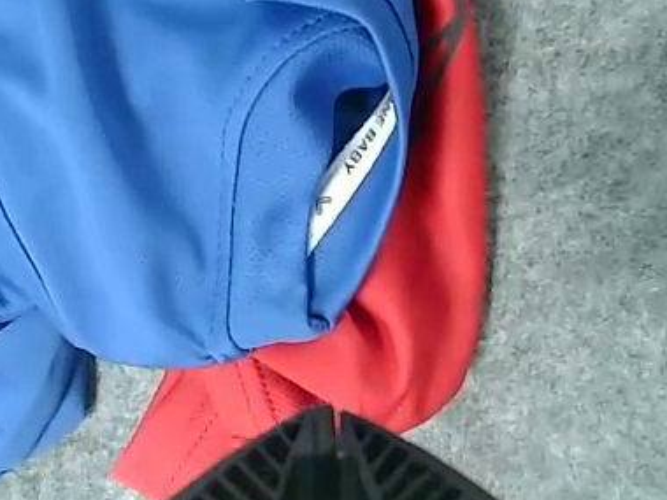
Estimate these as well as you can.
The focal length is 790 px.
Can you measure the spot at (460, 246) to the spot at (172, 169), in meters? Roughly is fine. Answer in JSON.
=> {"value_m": 0.08}
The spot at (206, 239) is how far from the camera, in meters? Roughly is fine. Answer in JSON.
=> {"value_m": 0.20}
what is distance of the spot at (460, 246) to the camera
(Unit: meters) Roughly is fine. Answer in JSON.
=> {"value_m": 0.21}
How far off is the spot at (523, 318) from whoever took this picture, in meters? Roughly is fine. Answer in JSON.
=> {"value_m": 0.22}
